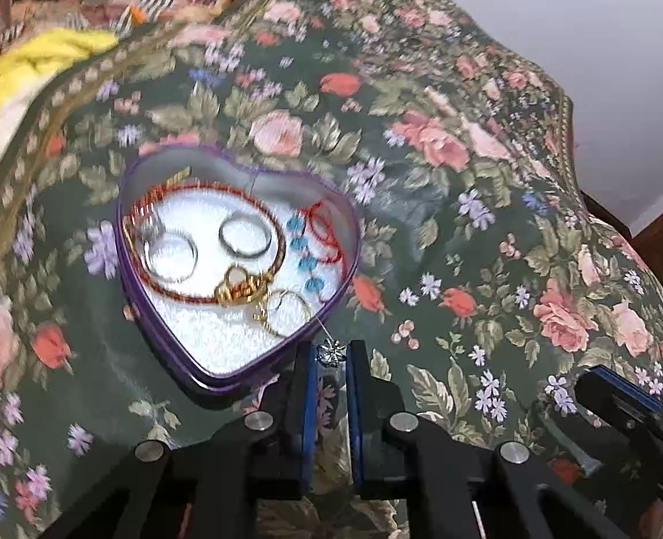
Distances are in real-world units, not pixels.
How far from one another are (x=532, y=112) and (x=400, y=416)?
0.770 meters

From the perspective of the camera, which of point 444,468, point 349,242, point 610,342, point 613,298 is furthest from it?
point 613,298

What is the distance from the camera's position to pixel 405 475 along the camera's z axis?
6.6cm

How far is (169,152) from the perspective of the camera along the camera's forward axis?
0.138 m

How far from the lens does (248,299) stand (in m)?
0.126

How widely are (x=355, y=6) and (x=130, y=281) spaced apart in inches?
23.93

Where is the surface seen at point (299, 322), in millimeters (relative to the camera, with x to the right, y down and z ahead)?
(-11, 19, 128)

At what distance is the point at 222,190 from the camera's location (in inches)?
5.68

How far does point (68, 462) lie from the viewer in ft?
0.290

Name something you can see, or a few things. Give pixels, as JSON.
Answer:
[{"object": "small silver star-shaped pendant", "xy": [331, 355]}]

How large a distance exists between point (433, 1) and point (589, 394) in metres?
0.806

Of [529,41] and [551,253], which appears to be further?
[529,41]

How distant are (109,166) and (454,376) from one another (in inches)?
8.24

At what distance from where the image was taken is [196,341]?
10.8cm

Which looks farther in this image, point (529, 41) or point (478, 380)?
point (529, 41)

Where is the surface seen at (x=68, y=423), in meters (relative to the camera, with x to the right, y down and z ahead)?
(-0.097, 0.057, 0.096)

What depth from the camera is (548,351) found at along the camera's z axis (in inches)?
7.89

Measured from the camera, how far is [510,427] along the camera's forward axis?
0.166 m
